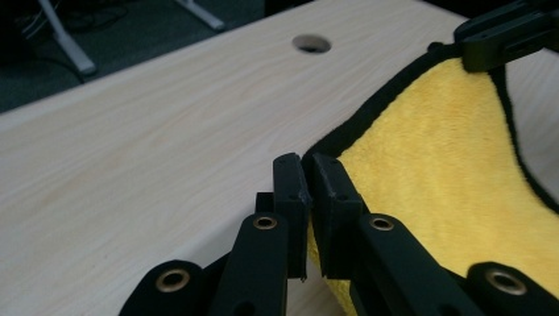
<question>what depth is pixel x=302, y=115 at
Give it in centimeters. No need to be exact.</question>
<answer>Approximately 28 centimeters.</answer>
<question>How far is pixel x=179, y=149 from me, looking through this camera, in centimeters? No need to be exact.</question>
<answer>Its depth is about 24 centimeters.</answer>
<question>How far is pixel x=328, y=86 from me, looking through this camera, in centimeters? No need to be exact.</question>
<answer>I'd estimate 31 centimeters.</answer>
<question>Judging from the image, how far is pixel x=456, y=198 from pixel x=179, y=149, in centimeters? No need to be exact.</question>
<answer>roughly 21 centimeters</answer>
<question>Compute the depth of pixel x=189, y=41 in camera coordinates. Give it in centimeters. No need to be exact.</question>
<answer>167 centimeters from the camera.</answer>
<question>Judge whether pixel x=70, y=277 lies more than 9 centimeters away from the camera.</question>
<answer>Yes.</answer>
